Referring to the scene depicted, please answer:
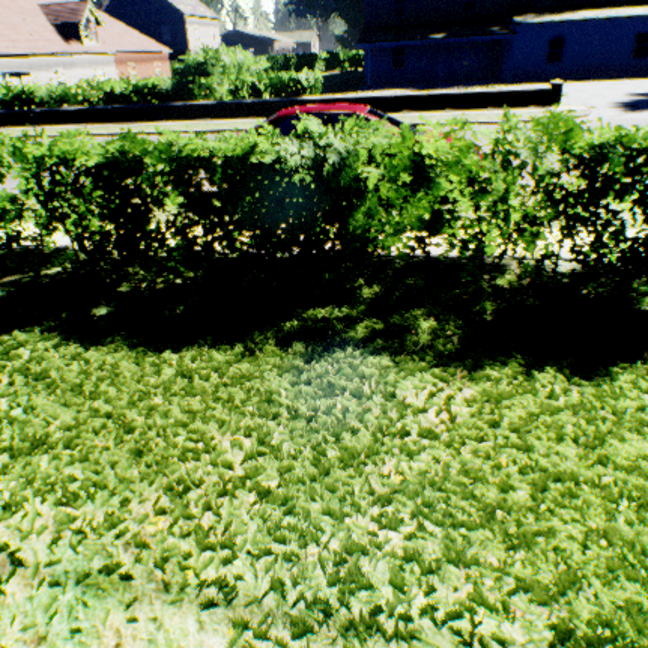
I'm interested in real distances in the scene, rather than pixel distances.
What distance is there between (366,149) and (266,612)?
15.4 feet

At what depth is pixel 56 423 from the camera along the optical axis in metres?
3.93

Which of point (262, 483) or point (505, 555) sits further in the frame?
point (262, 483)

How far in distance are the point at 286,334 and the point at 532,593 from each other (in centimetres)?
291

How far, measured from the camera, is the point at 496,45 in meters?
34.3

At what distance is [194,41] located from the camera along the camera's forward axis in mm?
51886

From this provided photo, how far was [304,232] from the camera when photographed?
17.6 ft

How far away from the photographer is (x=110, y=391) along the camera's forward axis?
13.6 feet

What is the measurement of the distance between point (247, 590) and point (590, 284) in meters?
4.76

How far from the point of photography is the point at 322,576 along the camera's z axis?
279cm

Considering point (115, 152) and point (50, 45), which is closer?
point (115, 152)

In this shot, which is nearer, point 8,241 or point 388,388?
point 388,388

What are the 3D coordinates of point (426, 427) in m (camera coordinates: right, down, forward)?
(0.75, 0.75, 3.67)

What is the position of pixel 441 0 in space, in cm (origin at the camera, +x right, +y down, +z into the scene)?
(852, -2362, 3326)

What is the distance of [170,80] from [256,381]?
2129cm

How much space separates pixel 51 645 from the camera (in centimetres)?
253

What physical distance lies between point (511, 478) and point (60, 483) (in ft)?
9.83

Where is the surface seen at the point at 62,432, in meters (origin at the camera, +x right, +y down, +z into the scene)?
(-2.08, 0.84, 3.84)

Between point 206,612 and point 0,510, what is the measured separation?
160 cm

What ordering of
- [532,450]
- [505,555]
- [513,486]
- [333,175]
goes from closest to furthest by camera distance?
1. [505,555]
2. [513,486]
3. [532,450]
4. [333,175]

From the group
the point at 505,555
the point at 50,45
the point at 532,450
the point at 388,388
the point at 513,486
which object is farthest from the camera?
the point at 50,45

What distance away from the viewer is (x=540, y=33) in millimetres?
29454

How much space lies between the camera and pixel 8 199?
5987 mm
